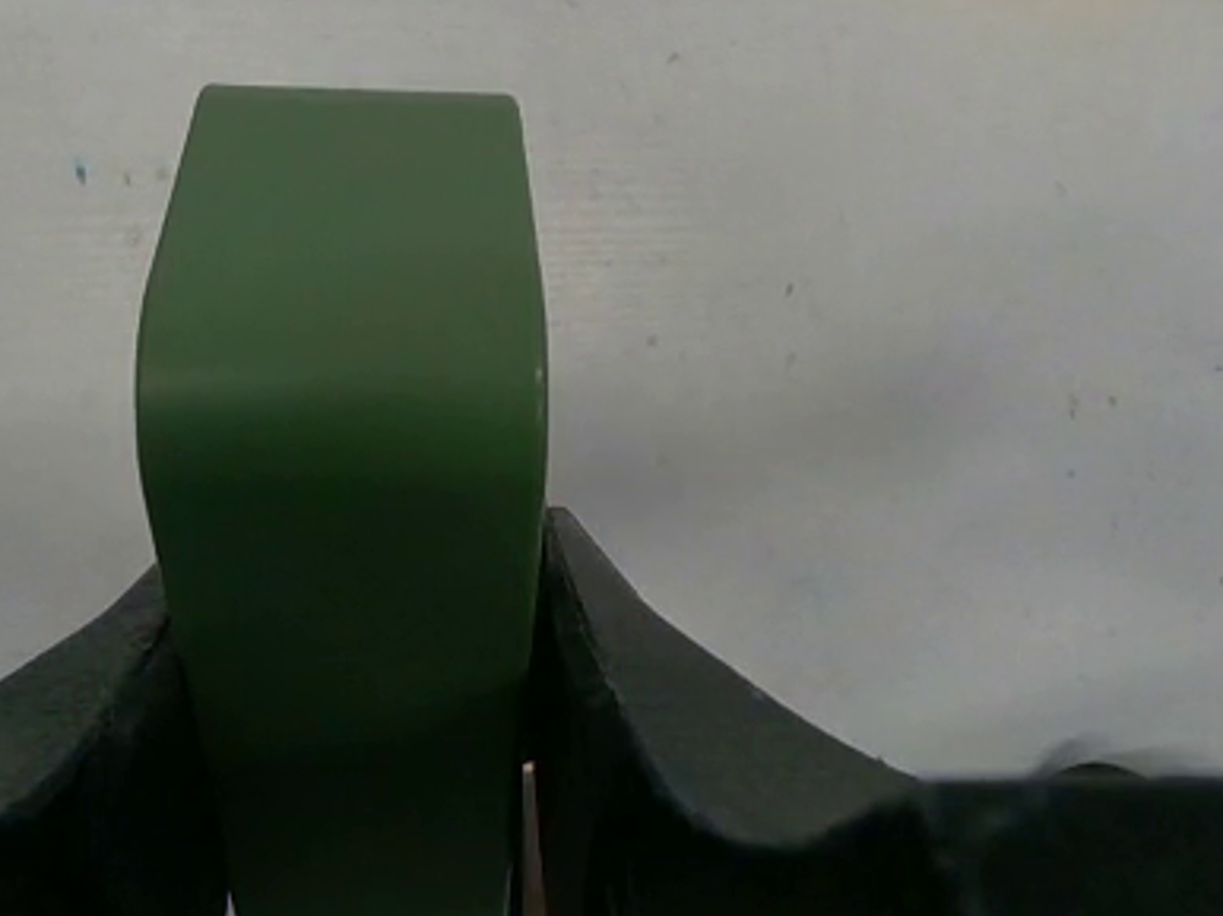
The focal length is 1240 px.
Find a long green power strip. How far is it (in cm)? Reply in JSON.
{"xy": [343, 305], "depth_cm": 8.6}
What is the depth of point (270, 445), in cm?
8.3
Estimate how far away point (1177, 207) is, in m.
0.386
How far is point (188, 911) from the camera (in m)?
0.101
